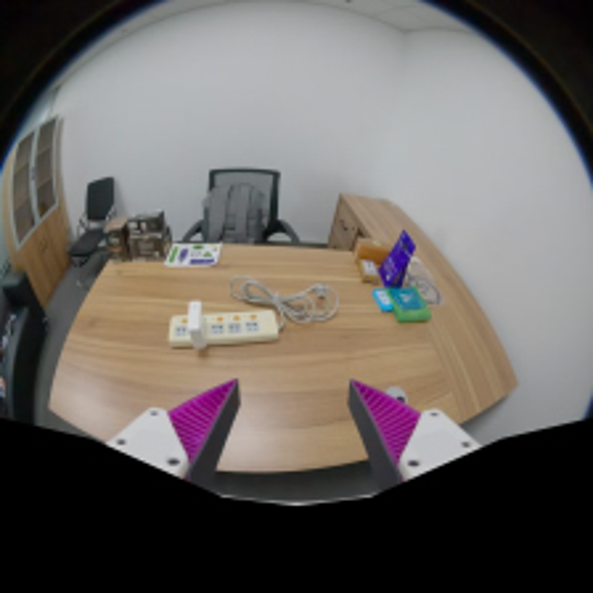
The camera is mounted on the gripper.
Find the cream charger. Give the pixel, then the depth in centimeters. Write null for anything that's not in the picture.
(191, 326), 41.7 cm
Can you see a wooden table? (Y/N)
Y.
